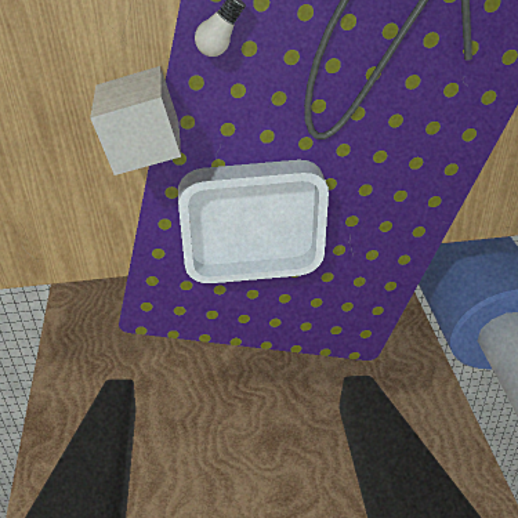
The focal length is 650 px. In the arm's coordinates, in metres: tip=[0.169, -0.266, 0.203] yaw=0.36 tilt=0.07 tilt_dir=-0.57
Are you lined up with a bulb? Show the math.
Bulb: at (218, 28)
Spot straight below the gripper: (187, 8)
Offset right in the picture: about 0.017 m
Offset up in the picture: about -0.005 m
Picture right, in the arm's axes = (cos(yaw), sin(yaw)) = (cos(0.36), sin(0.36)) = (0.936, 0.352)
Picture up, in the arm's axes = (-sin(yaw), cos(yaw)) = (-0.352, 0.936)
Move = offset right * picture right + offset up * picture up = 0.017 * (0.936, 0.352) + (-0.005) * (-0.352, 0.936) = (0.018, 0.001) m
Goal = tip + move = (0.169, -0.266) + (0.018, 0.001) = (0.187, -0.265) m
Distance to move = sqrt(0.018^2 + 0.001^2) = 0.018 m
Lined up (within 0.02 m)? 0.018 < 0.02, so yes
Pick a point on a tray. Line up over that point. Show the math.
Tray: at (253, 221)
Spot straight below the gripper: (187, 8)
Offset right in the picture: about 0.044 m
Offset up in the picture: about -0.146 m
Picture right, in the arm's axes = (cos(yaw), sin(yaw)) = (cos(0.36), sin(0.36)) = (0.936, 0.352)
Picture up, in the arm's axes = (-sin(yaw), cos(yaw)) = (-0.352, 0.936)
Move = offset right * picture right + offset up * picture up = 0.044 * (0.936, 0.352) + (-0.146) * (-0.352, 0.936) = (0.093, -0.121) m
Goal = tip + move = (0.169, -0.266) + (0.093, -0.121) = (0.262, -0.387) m
Distance to move = sqrt(0.093^2 + (-0.121)^2) = 0.153 m
Lined up before the move (within 0.02 m)? 0.153 >= 0.02, so no
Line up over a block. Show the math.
Block: at (136, 120)
Spot straight below the gripper: (187, 8)
Offset right in the picture: about -0.031 m
Offset up in the picture: about -0.046 m
Picture right, in the arm's axes = (cos(yaw), sin(yaw)) = (cos(0.36), sin(0.36)) = (0.936, 0.352)
Picture up, in the arm's axes = (-sin(yaw), cos(yaw)) = (-0.352, 0.936)
Move = offset right * picture right + offset up * picture up = -0.031 * (0.936, 0.352) + (-0.046) * (-0.352, 0.936) = (-0.013, -0.054) m
Goal = tip + move = (0.169, -0.266) + (-0.013, -0.054) = (0.156, -0.320) m
Distance to move = sqrt((-0.013)^2 + (-0.054)^2) = 0.056 m
Lined up before the move (within 0.02 m)? 0.056 >= 0.02, so no
